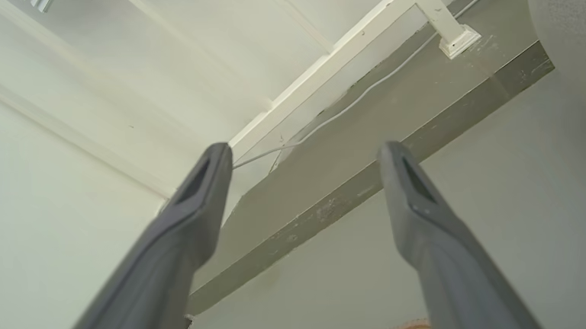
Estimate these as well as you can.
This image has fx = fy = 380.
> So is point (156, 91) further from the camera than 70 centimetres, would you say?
Yep
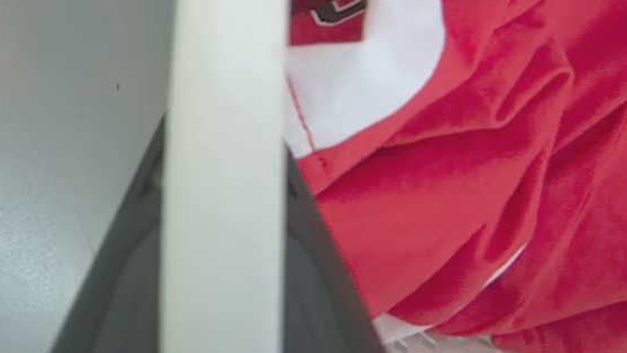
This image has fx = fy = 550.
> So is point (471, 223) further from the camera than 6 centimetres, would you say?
Yep
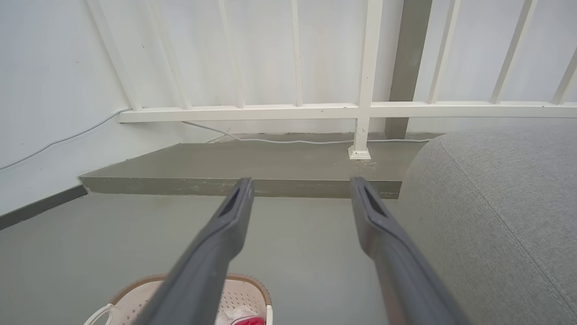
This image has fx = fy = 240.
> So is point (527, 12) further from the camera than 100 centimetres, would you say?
Nope
